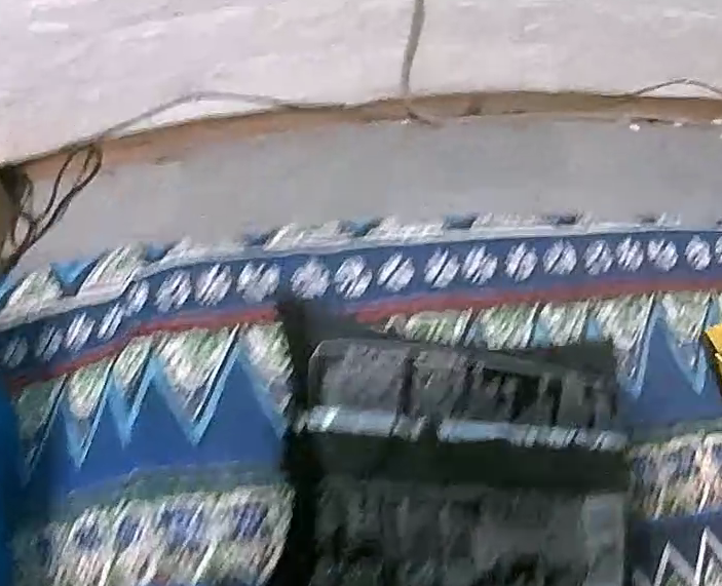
What's the distance from my viewpoint to the point at (x=458, y=468)? No need to be exact.
Answer:
15 centimeters.
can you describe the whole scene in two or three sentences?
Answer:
a dark object with a light shiny band sits on a patterned cloth with blue zigzags, a red stripe and a row of pale round shapes. behind the cloth there's a plain grey strip, then a brownish edge and a whitish surface with thin cords running along it. a bit of something yellow pokes in at the right edge, and the whole shot is blurry.
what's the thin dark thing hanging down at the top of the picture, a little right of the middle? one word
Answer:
cord
How far away does the point at (x=254, y=108) sit from the point where this was shot? No need to be exact.
Answer:
79 centimeters.
Measure the straight-line distance from the point at (x=458, y=468) to the point at (x=254, y=108). No need to be exact.
Answer:
72 centimeters.
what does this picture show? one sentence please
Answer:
it's a blurry view of a dark, blackish object with a pale shiny strip across it, lying on a blue, white and green patterned cloth.
